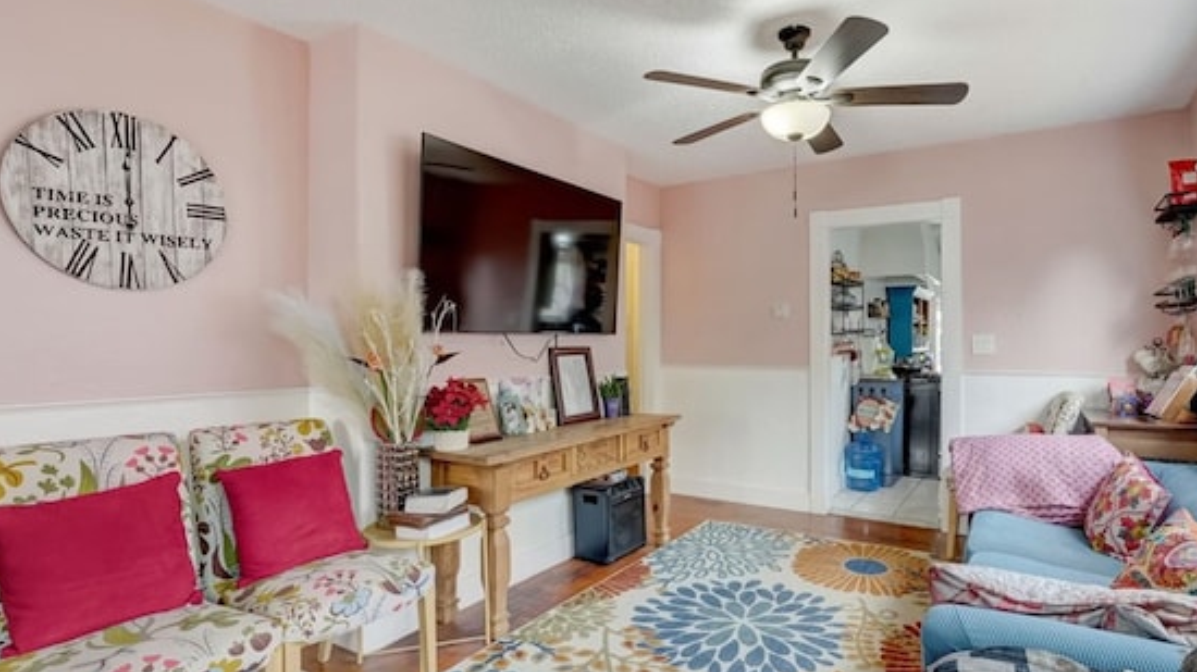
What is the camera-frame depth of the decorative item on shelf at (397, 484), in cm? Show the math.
Edges: (383, 442), (385, 517)
Real span across the view ≈ 29.9 cm
Span in pixels = √((385 - 383)² + (517 - 442)²) = 75 px
Focal length ≈ 620 px
Depth = focal length × real span / span in pixels = 620 × 29.9 / 75 = 247.2 cm
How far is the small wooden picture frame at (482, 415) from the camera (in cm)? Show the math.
Edges: (480, 377), (484, 442)
Real span across the view ≈ 31.3 cm
Span in pixels = √((484 - 480)² + (442 - 377)²) = 65 px
Depth = focal length × real span / span in pixels = 620 × 31.3 / 65 = 298.6 cm
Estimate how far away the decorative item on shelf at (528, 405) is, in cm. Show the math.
Edges: (524, 376), (524, 434)
Real span across the view ≈ 29.9 cm
Span in pixels = 434 - 376 = 58 px
Depth = focal length × real span / span in pixels = 620 × 29.9 / 58 = 319.6 cm
